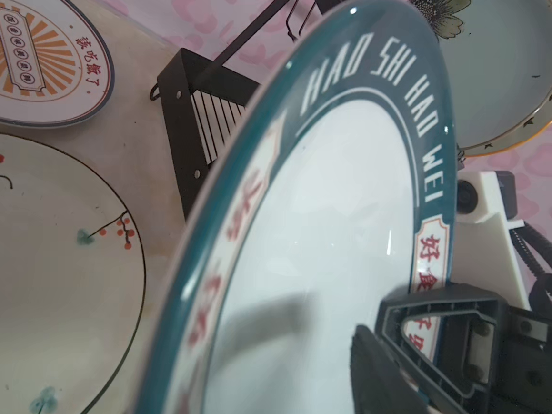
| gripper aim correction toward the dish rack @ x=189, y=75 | Left by 9.7 centimetres, up by 0.2 centimetres |
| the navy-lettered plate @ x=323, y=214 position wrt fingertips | Right by 1.7 centimetres, up by 2.5 centimetres, forward by 2.7 centimetres |
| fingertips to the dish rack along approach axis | 32.8 centimetres |
